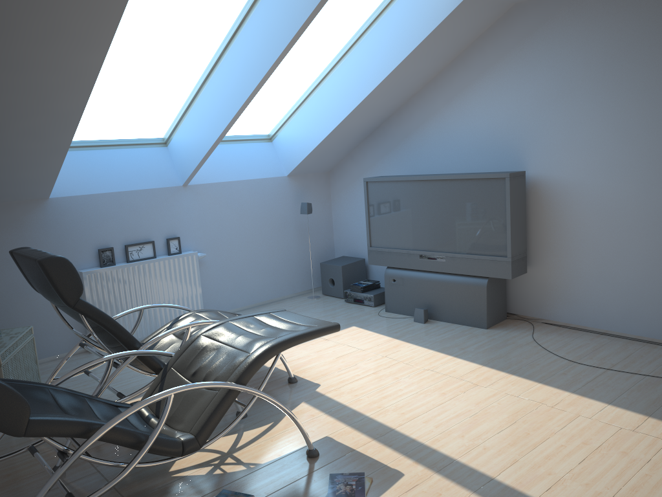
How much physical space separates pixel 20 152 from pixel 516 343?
4.30m

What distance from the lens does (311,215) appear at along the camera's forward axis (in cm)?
728

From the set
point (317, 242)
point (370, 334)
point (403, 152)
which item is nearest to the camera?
point (370, 334)

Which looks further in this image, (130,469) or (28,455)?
(28,455)

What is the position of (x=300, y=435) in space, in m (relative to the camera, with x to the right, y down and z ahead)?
(-0.19, 1.16, 3.56)

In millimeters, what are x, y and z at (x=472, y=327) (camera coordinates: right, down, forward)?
(1349, 750, 5475)

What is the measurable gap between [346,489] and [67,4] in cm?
305

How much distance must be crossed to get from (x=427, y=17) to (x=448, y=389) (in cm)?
320

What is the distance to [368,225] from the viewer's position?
624 centimetres

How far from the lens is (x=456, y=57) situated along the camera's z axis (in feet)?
18.8

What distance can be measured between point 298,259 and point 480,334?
272 centimetres

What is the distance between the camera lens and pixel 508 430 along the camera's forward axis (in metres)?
3.45

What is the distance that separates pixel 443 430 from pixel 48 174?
3782 mm

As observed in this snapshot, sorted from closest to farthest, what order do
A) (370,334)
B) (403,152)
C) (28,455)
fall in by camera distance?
1. (28,455)
2. (370,334)
3. (403,152)

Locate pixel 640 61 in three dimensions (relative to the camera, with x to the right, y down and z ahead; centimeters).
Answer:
(241, -145, 446)

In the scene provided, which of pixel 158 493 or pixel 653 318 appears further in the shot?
pixel 653 318

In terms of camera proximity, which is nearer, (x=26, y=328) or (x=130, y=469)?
(x=130, y=469)

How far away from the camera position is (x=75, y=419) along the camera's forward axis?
8.15 ft

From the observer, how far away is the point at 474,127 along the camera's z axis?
5.68m

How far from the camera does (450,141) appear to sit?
5.92 meters

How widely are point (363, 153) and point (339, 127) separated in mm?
769

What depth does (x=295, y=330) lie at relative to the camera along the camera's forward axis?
11.2ft

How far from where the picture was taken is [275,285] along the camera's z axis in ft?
22.9
